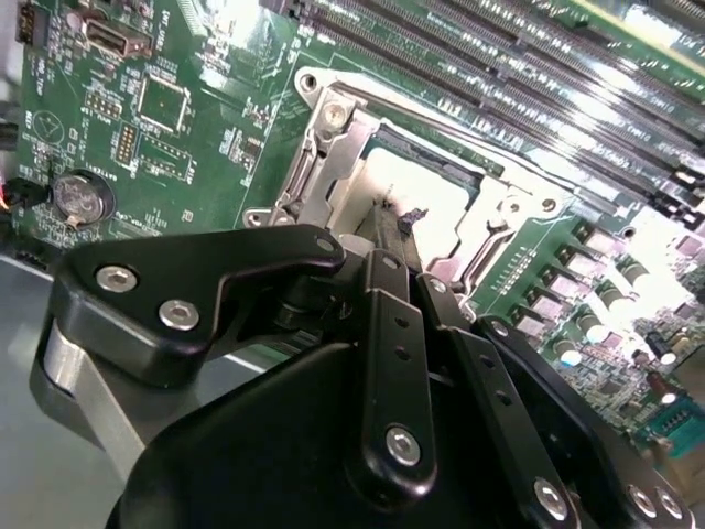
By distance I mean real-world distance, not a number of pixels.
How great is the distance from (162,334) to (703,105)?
16.5cm

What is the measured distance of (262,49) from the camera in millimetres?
142

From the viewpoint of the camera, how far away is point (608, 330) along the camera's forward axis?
0.174 meters

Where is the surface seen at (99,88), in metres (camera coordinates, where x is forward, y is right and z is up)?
(0.154, -0.090, 0.062)

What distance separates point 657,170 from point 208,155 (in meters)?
0.155

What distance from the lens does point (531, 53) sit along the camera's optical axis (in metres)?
0.132

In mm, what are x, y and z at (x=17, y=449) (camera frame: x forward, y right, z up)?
(131, -101, -57)

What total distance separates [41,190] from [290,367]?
6.12 inches

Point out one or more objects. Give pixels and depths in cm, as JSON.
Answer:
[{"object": "cpu", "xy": [412, 197], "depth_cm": 15.2}]

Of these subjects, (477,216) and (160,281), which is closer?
(160,281)

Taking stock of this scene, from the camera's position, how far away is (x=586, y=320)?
172 millimetres

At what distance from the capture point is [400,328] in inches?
3.55

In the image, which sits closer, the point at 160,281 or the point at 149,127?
the point at 160,281

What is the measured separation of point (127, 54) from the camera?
13.6 centimetres

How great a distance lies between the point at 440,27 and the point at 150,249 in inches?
4.18

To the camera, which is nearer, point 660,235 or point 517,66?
point 517,66

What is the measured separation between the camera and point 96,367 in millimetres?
69

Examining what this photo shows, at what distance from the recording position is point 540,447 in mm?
75
